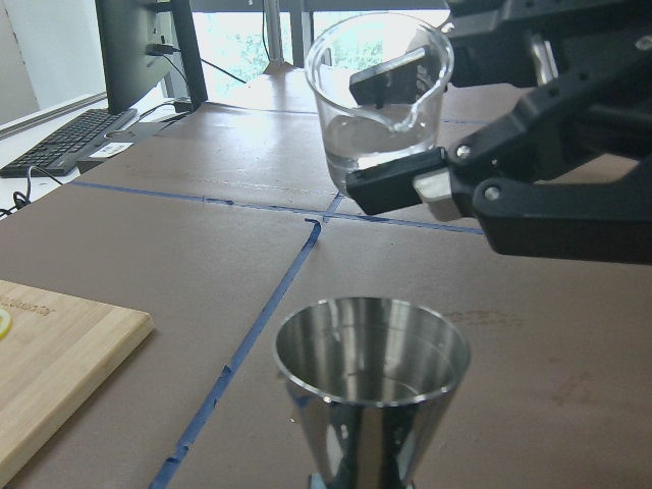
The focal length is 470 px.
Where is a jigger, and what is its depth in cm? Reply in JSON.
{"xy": [373, 377], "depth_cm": 20.4}
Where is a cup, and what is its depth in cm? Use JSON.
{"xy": [377, 102], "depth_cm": 17.3}
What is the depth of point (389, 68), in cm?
16.9
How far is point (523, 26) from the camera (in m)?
0.174
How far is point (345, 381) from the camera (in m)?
0.203
